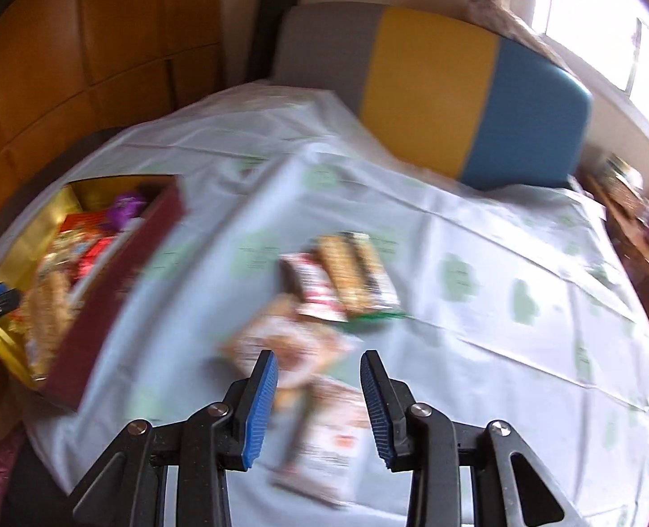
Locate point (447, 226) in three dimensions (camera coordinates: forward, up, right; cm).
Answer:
(33.6, 5.0, 16.1)

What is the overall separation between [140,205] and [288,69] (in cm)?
84.5

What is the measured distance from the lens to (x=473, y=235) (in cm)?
33.4

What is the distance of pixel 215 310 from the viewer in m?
0.227

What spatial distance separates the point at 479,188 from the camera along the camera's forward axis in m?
0.787

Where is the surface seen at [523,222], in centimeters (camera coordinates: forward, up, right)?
(57.8, 11.6, 51.8)

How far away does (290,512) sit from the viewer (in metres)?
0.128

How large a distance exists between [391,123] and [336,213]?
2.168 ft

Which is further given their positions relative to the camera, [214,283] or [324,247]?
[324,247]

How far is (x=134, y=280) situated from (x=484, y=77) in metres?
0.964

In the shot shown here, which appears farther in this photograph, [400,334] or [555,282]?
[555,282]

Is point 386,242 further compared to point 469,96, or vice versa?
point 469,96

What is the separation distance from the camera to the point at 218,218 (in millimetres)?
307

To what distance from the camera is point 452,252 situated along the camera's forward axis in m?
0.308

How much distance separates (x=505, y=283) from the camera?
0.936ft

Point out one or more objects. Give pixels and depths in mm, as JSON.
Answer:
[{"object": "white packet", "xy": [325, 442], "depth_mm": 157}, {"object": "orange-brown pouch", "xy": [289, 343], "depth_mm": 194}]

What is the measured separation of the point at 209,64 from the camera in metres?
1.053

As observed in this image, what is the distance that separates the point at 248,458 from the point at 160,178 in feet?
1.081
